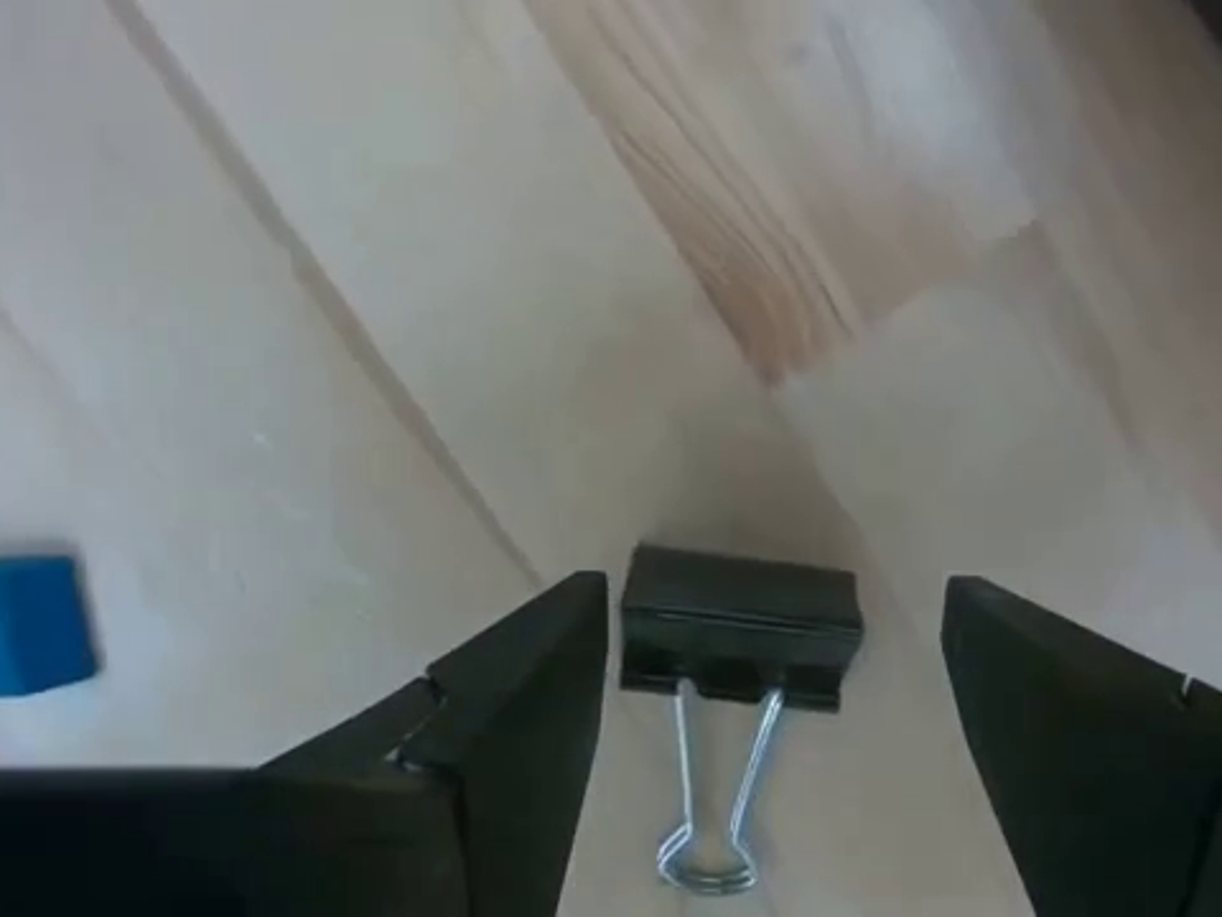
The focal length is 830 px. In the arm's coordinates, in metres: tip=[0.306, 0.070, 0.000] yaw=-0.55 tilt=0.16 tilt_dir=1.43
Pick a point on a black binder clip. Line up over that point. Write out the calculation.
Black binder clip: pixel (739, 625)
Spot straight below the gripper: (778, 594)
Error right in the image ≈ -0.005 m
Error up in the image ≈ -0.004 m
Image right, in the arm's axes = (cos(yaw), sin(yaw)) = (cos(-0.55), sin(-0.55)) = (0.853, -0.523)
Image up, in the arm's axes = (-sin(yaw), cos(yaw)) = (0.523, 0.853)
Move = error right × image right + error up × image up = -0.005 × (0.853, -0.523) + (-0.004) × (0.523, 0.853) = (-0.006, -0.001) m
Goal = tip + move = (0.306, 0.070) + (-0.006, -0.001) = (0.300, 0.069) m
Length of the move = √((-0.006)² + (-0.001)²) = 0.006 m
Lined up to begin with (within 0.02 m)? 0.006 < 0.02, so yes
